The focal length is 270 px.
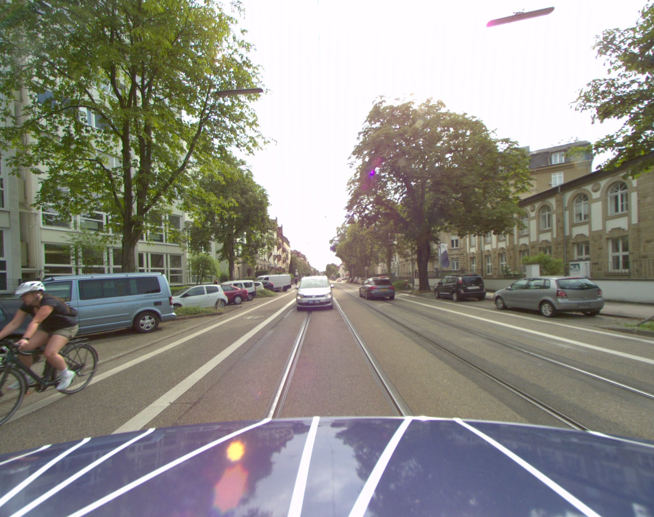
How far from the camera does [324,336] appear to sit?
765 centimetres

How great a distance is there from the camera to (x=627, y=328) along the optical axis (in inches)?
315

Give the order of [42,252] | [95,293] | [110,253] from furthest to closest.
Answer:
[110,253] → [42,252] → [95,293]

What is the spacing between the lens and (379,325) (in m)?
9.20

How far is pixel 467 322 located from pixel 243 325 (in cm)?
811

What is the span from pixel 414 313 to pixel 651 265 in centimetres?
1525

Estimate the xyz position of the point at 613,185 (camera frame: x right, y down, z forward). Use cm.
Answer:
(1852, -464, 1893)

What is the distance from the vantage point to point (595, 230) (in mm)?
19785

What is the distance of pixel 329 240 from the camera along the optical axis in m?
71.8

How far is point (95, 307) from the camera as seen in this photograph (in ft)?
24.6

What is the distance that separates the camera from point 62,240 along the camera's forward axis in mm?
16567

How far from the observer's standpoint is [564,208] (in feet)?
72.7

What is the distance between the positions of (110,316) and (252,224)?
53.6ft

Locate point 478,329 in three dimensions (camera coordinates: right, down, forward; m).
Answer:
(4.45, 2.12, 8.12)

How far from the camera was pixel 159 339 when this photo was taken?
26.1 feet

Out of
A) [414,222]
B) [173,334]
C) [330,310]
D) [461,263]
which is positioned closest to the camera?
[173,334]

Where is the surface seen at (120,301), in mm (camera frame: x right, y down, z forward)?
(-6266, 1295, 7988)

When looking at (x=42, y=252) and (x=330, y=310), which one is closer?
(x=330, y=310)

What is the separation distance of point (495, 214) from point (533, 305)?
24.9 feet

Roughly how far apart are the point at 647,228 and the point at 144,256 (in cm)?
3434

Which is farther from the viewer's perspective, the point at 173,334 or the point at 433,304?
the point at 433,304

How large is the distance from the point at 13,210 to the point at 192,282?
1950 cm

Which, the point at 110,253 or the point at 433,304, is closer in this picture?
the point at 433,304
